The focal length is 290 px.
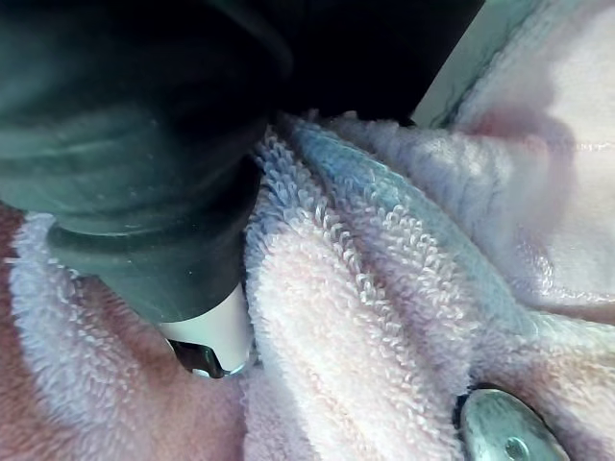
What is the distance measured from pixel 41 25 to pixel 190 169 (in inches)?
1.19

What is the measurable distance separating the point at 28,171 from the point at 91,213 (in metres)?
0.01

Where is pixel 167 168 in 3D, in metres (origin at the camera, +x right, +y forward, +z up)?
(-0.027, 0.059, 0.015)

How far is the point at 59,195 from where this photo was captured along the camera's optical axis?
0.191ft

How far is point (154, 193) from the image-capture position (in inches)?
2.41

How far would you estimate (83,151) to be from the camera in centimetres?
5.1

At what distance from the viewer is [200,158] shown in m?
0.06

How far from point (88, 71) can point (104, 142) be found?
0.01 metres

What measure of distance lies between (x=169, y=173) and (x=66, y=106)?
19 mm

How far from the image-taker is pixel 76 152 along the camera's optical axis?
51 mm

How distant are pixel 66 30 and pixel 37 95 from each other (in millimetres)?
11

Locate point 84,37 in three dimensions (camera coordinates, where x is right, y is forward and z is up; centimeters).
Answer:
(-3.2, 4.2, 3.1)

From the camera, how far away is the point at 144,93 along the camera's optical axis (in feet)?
0.16

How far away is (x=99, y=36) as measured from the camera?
4.3 cm

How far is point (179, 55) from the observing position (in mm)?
51

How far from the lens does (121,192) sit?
5.9cm

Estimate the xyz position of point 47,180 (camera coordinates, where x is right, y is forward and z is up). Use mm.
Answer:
(-49, 55, 12)
